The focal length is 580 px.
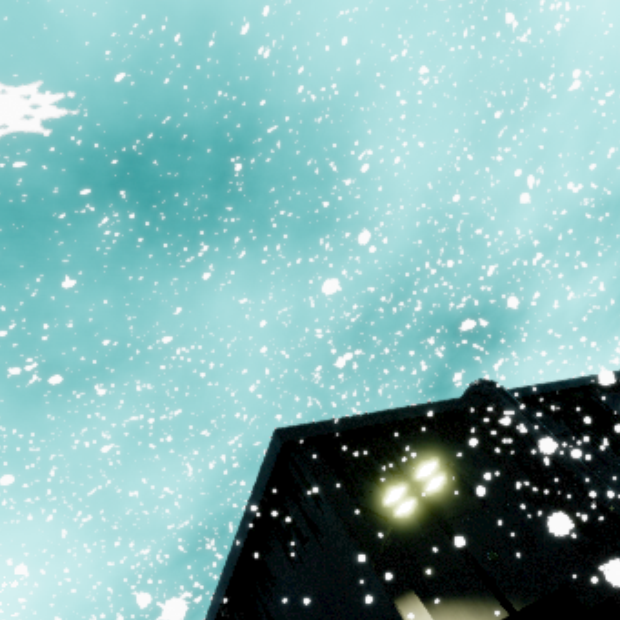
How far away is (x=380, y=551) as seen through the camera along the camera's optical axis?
1984cm

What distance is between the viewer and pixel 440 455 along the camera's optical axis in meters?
26.2

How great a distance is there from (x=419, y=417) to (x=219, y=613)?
45.3ft

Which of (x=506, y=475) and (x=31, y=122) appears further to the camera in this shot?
(x=506, y=475)

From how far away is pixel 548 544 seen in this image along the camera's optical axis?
23.3m

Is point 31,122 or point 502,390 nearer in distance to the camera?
point 31,122

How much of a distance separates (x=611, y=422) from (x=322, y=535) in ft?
64.0

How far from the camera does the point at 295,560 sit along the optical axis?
24079 mm

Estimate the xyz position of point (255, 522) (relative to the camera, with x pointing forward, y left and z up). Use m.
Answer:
(24.87, 2.23, -9.15)

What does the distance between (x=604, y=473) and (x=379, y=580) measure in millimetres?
16346

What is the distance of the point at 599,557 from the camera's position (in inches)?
896

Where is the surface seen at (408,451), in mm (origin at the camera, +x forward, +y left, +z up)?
(25698, -4547, -6347)

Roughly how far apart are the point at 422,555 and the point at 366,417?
252 inches

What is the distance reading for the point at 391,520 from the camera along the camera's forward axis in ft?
71.8

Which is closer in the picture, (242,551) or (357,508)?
(357,508)

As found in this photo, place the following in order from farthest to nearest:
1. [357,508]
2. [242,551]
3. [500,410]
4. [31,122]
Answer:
1. [500,410]
2. [242,551]
3. [357,508]
4. [31,122]

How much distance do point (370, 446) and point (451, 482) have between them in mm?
3963

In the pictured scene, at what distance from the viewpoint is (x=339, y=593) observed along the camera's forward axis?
21.6 meters

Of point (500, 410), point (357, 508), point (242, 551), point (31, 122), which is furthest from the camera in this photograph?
point (500, 410)

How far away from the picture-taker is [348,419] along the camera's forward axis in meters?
24.8

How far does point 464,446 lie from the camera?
27.3 meters

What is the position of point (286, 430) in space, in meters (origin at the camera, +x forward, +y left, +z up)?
(23.06, 0.82, -4.75)

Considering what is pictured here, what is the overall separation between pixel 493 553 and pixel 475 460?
545 centimetres
